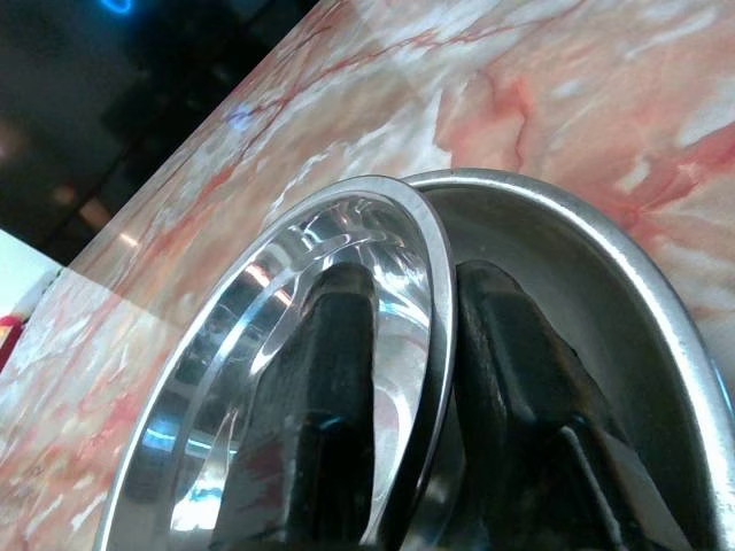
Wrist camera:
Q: Give me the depth of the spot at pixel [195, 186]. Use mm.
A: Seen from the camera, the spot at pixel [195, 186] lies at a depth of 534 mm.
Q: what is distance between the spot at pixel [298, 64] and the spot at pixel [668, 285]
Use mm.
A: The real-world distance between the spot at pixel [298, 64] and the spot at pixel [668, 285] is approximately 530 mm.
Q: Estimate the camera's range to the spot at pixel [392, 20]. Use mm.
A: The spot at pixel [392, 20] appears at a camera distance of 413 mm.
Q: Straight-line distance, the spot at pixel [702, 287] to the spot at pixel [117, 506] in mm?
A: The estimated distance from the spot at pixel [117, 506] to the spot at pixel [702, 287] is 189 mm.
Q: Work out which of the spot at pixel [117, 506] and the spot at pixel [668, 285] is closer to the camera.
A: Comparing how far the spot at pixel [117, 506] and the spot at pixel [668, 285] are from the camera, the nearer is the spot at pixel [668, 285].
